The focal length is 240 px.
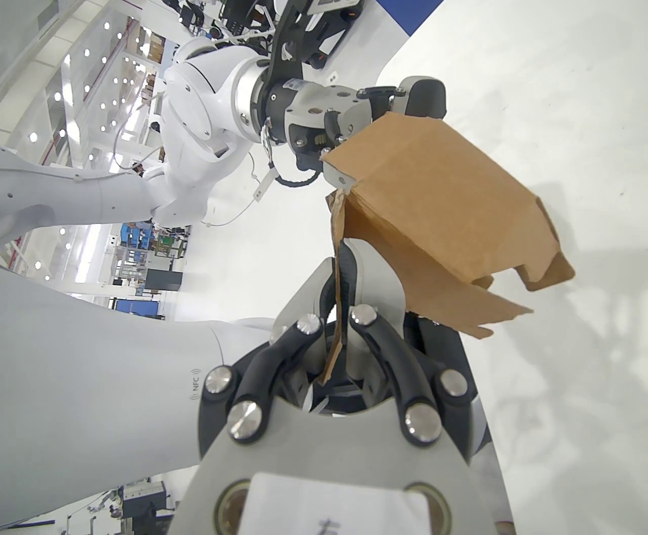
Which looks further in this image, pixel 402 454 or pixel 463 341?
pixel 463 341

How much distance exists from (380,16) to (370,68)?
0.485 meters

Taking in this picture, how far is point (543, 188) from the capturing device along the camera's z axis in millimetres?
260

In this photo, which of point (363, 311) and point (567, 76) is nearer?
point (363, 311)

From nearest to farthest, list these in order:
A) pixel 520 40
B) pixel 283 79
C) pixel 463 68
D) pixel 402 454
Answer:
1. pixel 402 454
2. pixel 283 79
3. pixel 520 40
4. pixel 463 68

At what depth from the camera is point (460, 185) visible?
5.10 inches

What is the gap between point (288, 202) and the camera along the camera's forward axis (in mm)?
2258

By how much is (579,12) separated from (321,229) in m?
1.603

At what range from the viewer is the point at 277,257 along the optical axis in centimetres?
224.3

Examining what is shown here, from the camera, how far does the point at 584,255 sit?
0.745 ft

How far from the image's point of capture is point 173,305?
5.158 m

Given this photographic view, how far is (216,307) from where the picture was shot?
326.0cm

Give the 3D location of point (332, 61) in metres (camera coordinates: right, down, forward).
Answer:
(0.007, -1.844, 2.214)

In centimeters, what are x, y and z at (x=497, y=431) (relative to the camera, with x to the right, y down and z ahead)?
(17.9, 18.7, 25.5)

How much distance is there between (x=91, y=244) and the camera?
4402 mm

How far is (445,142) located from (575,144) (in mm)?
219

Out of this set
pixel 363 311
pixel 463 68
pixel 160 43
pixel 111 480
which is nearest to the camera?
pixel 363 311

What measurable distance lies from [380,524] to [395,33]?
2.360 m

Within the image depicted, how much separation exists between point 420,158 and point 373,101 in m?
0.113

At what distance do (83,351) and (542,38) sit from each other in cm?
65.9

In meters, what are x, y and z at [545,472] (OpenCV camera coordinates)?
(0.206, 0.208, 0.218)

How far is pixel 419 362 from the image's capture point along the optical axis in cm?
7.8

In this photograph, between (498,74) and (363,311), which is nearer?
(363,311)
